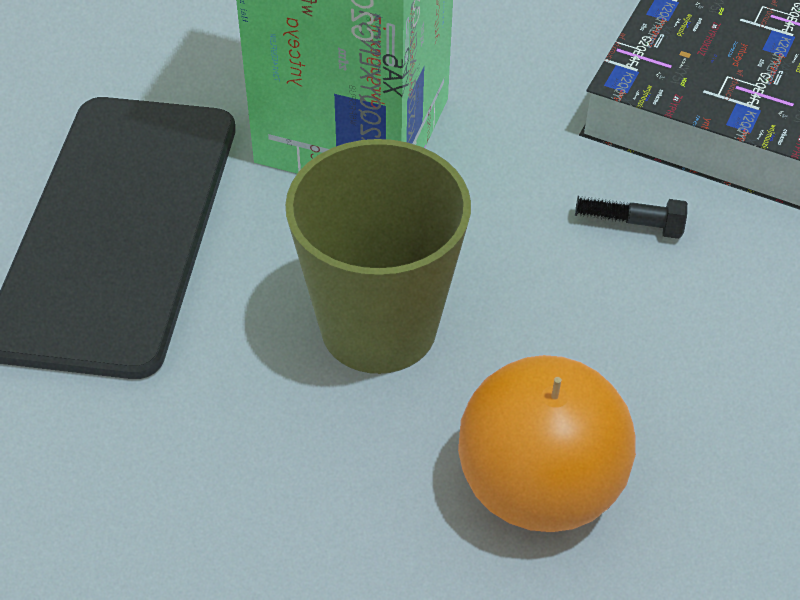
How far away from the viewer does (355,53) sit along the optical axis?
53.3 cm

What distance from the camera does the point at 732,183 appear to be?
23.62 inches

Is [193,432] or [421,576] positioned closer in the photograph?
[421,576]

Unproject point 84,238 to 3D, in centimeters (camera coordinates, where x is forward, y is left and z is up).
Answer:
(56.4, 14.0, 2.7)

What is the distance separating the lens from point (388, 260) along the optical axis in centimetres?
54.7

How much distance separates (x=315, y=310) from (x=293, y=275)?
51 millimetres

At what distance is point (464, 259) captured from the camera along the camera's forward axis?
0.570 meters

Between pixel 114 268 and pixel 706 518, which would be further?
pixel 114 268

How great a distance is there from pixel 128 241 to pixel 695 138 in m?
0.264

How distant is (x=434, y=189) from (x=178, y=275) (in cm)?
12.2

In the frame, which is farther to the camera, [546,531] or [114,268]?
[114,268]

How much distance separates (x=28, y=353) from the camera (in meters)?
0.524

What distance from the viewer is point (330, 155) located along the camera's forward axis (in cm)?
50.2

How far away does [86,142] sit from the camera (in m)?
0.603

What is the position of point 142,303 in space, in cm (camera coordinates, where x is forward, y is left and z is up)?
(54.1, 10.9, -0.1)

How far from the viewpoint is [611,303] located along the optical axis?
55.4 cm

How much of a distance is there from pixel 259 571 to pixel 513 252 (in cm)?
18.9
